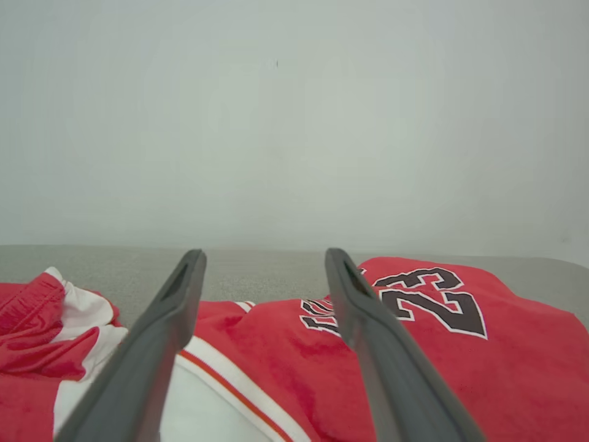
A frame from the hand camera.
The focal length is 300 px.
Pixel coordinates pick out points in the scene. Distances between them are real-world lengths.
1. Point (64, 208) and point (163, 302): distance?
approximately 47.0 centimeters
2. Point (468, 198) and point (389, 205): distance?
approximately 17.1 centimeters
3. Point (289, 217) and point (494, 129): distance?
approximately 41.2 centimeters
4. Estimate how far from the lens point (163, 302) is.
approximately 7.7 centimeters
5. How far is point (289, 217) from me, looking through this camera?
approximately 54.6 centimeters
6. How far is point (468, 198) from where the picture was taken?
approximately 63.9 centimeters
